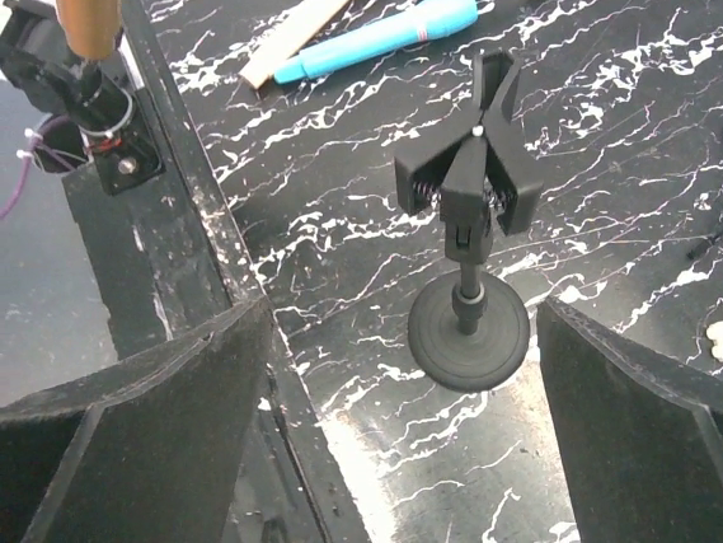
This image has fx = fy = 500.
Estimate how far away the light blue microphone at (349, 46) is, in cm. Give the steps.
Real span ≈ 23.0 cm
Opposite edges: (277, 70), (476, 4)
Apparent span = √((476 − 277)² + (70 − 4)²) = 210 px
Distance from the camera = focal length × real span / apparent span = 500 × 23.0 / 210 = 54.8 cm
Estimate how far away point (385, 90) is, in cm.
55.5
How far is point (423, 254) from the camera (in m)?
0.485
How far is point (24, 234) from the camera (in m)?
0.542
